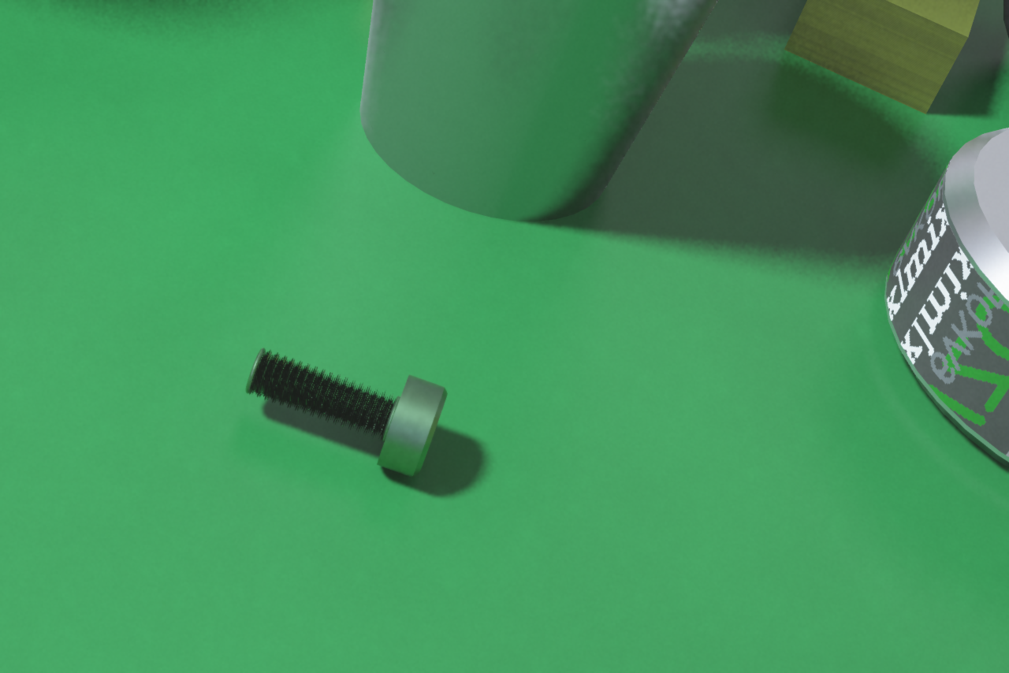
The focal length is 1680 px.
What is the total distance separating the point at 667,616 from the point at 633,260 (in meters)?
0.09

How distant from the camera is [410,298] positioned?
301mm

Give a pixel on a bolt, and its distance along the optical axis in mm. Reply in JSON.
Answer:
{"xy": [368, 411], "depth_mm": 263}

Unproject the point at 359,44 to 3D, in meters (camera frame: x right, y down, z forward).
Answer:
(-0.031, -0.062, 0.356)

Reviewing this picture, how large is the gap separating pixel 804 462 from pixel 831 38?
143 millimetres

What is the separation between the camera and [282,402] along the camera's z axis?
0.864 feet

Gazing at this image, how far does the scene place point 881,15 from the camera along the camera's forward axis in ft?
1.30

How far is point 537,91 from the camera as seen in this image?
0.30 m

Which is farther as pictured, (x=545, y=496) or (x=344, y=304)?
(x=344, y=304)

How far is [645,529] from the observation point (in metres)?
0.28

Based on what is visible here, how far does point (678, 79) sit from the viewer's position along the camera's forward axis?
0.38 m

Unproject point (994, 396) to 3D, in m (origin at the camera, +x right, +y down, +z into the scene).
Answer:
(0.089, 0.011, 0.306)

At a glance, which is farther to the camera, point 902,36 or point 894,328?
point 902,36

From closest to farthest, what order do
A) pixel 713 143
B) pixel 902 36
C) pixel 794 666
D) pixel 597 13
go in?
pixel 794 666 → pixel 597 13 → pixel 713 143 → pixel 902 36

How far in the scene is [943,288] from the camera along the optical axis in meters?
0.31

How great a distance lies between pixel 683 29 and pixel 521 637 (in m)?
0.12

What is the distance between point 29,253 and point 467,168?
0.272 feet

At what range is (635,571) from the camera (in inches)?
10.53
